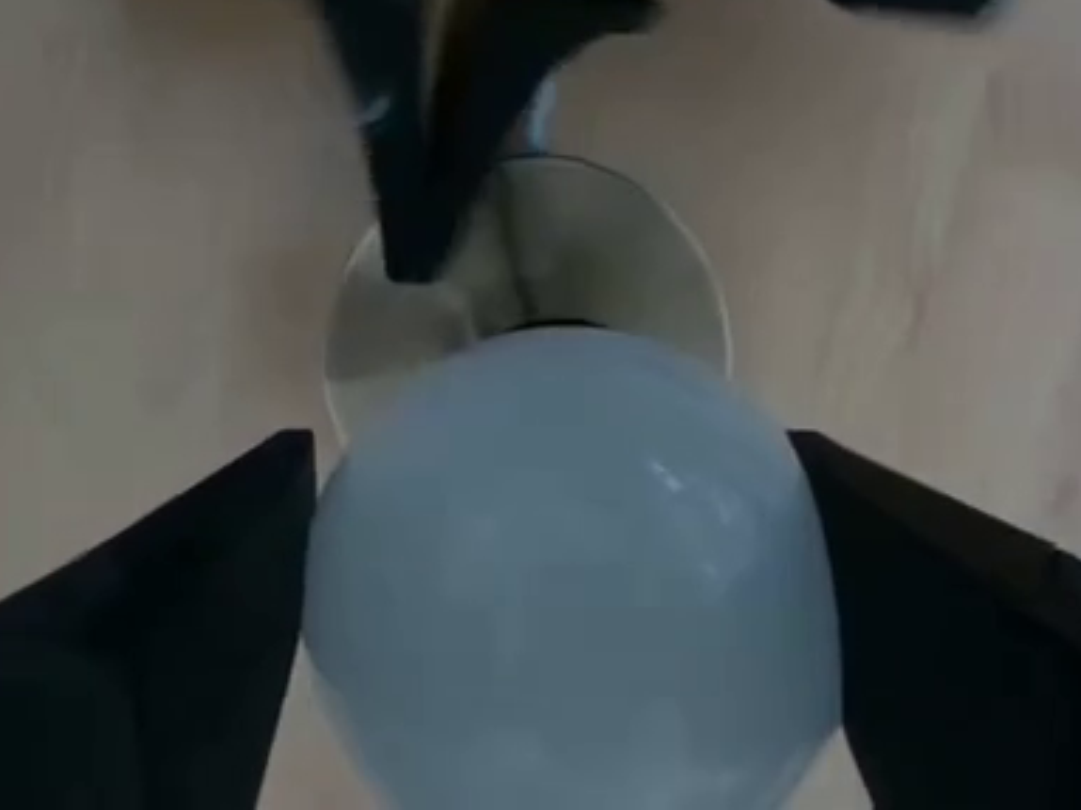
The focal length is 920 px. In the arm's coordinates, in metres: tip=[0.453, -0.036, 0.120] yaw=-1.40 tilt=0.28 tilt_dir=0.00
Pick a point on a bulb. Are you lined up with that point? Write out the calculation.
Bulb: pixel (563, 512)
Going straight down, the gripper lands at: (540, 463)
Gap right in the image ≈ -0.001 m
Gap up in the image ≈ 0.001 m
Image right, in the arm's axes = (cos(yaw), sin(yaw)) = (cos(-1.40), sin(-1.40)) = (0.170, -0.985)
Image up, in the arm's axes = (-sin(yaw), cos(yaw)) = (0.985, 0.170)
Move = gap right × image right + gap up × image up = -0.001 × (0.170, -0.985) + 0.001 × (0.985, 0.170) = (0.001, 0.001) m
New position = tip + move = (0.453, -0.036) + (0.001, 0.001) = (0.454, -0.035) m
Length of the move = √(0.001² + 0.001²) = 0.001 m
Lined up (within 0.02 m)? 0.001 < 0.02, so yes
